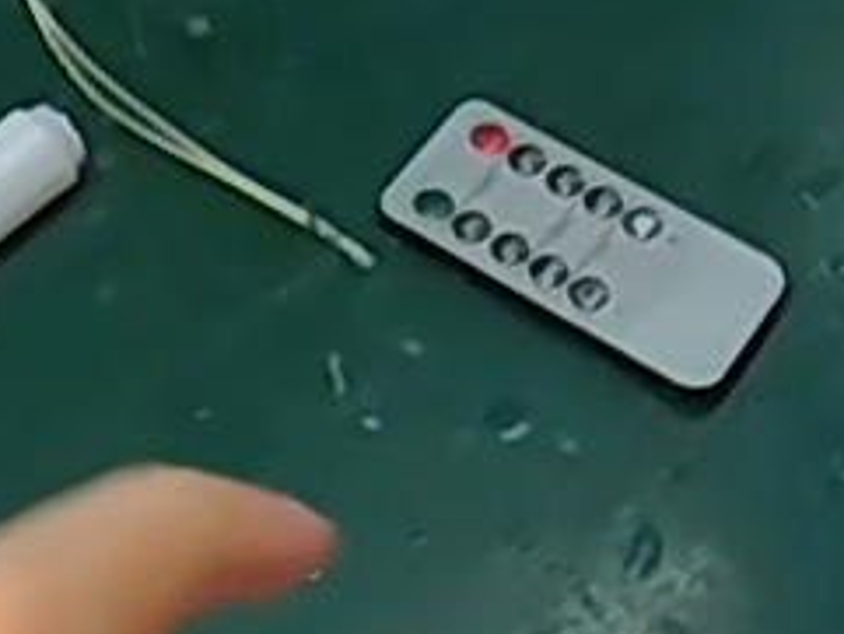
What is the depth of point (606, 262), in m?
0.42
